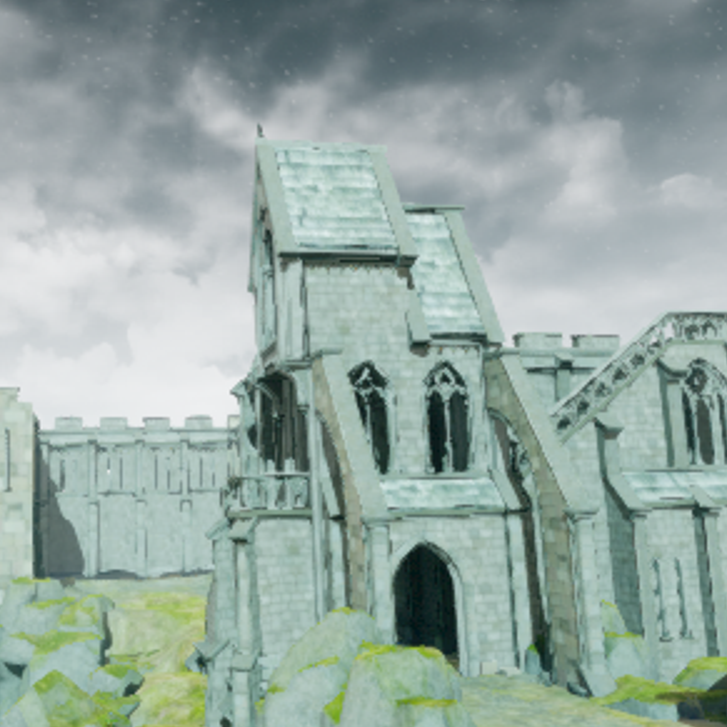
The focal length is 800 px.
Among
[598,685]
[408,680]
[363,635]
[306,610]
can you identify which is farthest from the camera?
[306,610]

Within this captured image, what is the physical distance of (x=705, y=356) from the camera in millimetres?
36818

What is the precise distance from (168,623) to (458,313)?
82.5 feet

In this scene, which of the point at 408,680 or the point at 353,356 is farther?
the point at 353,356

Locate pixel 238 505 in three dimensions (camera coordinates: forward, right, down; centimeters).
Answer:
(2950, -482, 542)

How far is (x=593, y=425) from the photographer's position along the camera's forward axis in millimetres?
34554

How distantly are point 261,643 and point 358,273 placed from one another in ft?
46.8

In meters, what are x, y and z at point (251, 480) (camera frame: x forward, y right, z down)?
(28.87, -4.25, 4.36)

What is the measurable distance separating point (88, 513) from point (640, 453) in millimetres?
41231

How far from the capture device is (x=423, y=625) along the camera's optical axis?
35.9 metres

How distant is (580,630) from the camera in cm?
2657

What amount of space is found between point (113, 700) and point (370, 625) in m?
14.4

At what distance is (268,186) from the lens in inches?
1244

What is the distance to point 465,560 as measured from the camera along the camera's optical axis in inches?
1182

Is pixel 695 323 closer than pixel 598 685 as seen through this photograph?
No

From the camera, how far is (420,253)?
3416 centimetres

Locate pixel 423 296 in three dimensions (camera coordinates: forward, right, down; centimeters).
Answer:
(3276, 209, -258)

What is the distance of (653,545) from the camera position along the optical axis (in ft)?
109

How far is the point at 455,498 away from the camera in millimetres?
30325

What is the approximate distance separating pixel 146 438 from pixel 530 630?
4022 cm

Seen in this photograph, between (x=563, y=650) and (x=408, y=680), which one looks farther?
(x=563, y=650)

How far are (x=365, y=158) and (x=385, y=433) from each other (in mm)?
11493

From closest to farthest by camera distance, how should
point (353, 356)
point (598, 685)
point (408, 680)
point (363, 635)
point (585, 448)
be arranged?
point (408, 680)
point (363, 635)
point (598, 685)
point (353, 356)
point (585, 448)
